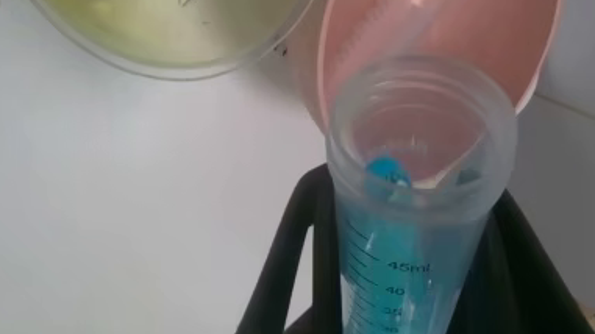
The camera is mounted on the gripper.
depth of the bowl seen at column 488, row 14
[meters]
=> 0.280 m
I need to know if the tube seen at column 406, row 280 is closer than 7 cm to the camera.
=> no
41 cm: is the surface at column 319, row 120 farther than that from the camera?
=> no
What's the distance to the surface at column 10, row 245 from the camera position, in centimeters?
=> 25.0 cm
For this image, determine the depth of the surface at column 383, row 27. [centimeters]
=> 27.8 cm
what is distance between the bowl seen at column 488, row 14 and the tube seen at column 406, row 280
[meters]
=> 0.224 m
